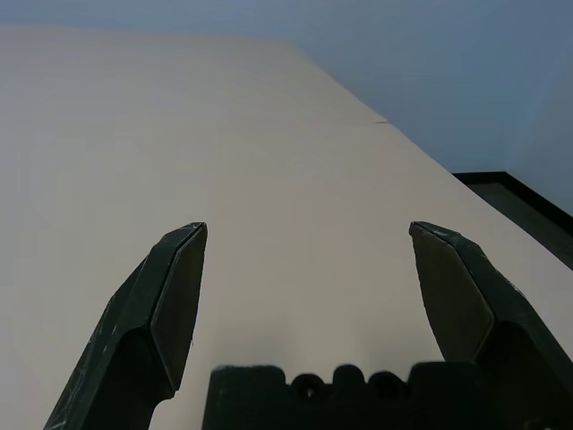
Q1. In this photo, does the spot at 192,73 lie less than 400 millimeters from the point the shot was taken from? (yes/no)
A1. No

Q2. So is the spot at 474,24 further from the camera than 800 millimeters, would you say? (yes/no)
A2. Yes

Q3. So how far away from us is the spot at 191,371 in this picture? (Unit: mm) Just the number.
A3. 178

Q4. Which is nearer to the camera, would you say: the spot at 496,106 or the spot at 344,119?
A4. spot at 344,119

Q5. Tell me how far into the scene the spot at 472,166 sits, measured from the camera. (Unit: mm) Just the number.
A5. 1440

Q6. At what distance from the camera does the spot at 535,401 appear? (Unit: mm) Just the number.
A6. 69

